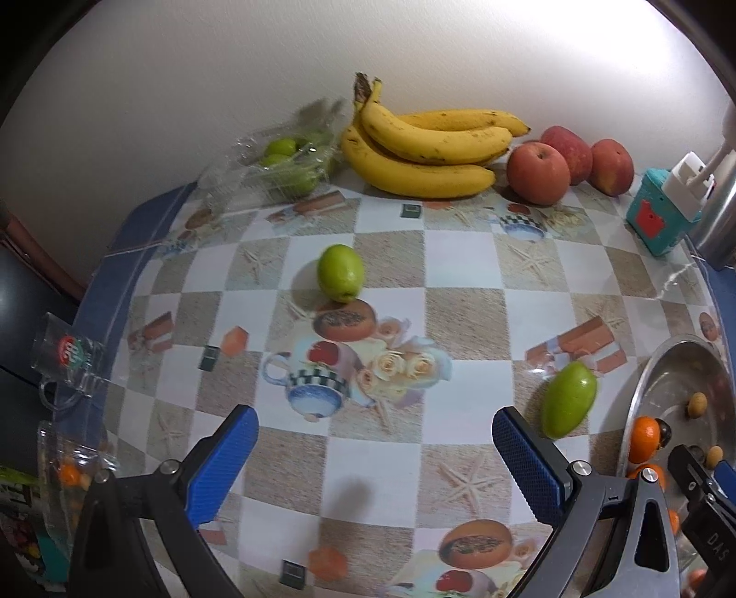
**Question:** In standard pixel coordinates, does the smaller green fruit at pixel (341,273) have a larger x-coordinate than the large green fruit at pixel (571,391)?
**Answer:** no

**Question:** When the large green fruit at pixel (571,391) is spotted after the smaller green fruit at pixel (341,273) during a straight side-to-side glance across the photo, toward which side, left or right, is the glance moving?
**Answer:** right

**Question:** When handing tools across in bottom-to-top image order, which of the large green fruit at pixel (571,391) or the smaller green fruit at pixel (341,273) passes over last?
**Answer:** the smaller green fruit

